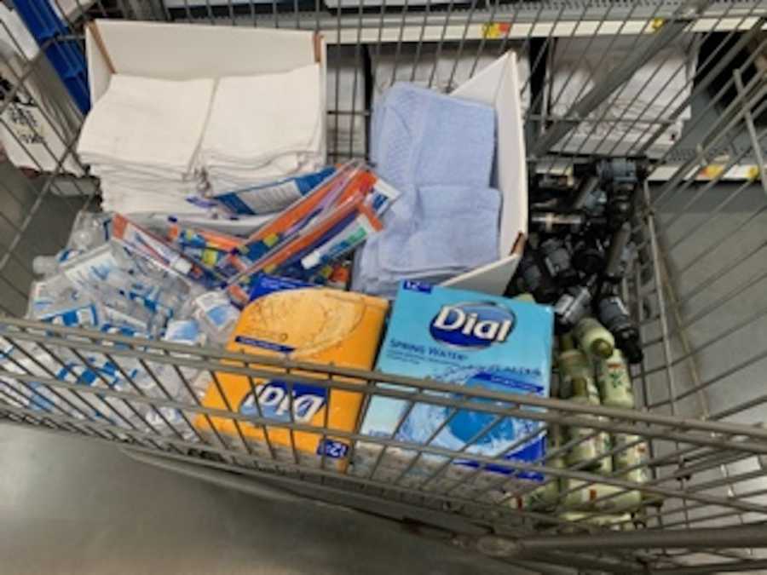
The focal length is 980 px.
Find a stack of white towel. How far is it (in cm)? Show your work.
Location: (200, 136)
Opposite edges: (81, 157), (321, 117)
Span in the image = sqrt((321 - 81)^2 + (157 - 117)^2) = 243 px
Physical span ≈ 28.4 cm
Distance from the camera = focal length * physical span / span in the image = 980 * 28.4 / 243 = 114.5 cm
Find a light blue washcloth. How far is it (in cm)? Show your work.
Location: (431, 139)
Opposite edges: (371, 129), (494, 150)
Span in the image = sqrt((494 - 371)^2 + (150 - 129)^2) = 125 px
Physical span ≈ 14.8 cm
Distance from the camera = focal length * physical span / span in the image = 980 * 14.8 / 125 = 116.0 cm
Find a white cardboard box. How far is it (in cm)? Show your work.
Location: (503, 175)
Opposite edges: (499, 294), (504, 54)
Span in the image = sqrt((504 - 499)^2 + (294 - 54)^2) = 240 px
Physical span ≈ 27.1 cm
Distance from the camera = focal length * physical span / span in the image = 980 * 27.1 / 240 = 110.7 cm
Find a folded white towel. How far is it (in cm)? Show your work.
Location: (147, 122)
Opposite edges: (81, 137), (209, 106)
Span in the image = sqrt((209 - 81)^2 + (137 - 106)^2) = 132 px
Physical span ≈ 15.3 cm
Distance from the camera = focal length * physical span / span in the image = 980 * 15.3 / 132 = 113.6 cm
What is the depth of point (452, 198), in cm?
112.3
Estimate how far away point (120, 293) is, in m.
1.113
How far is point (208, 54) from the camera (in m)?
1.163
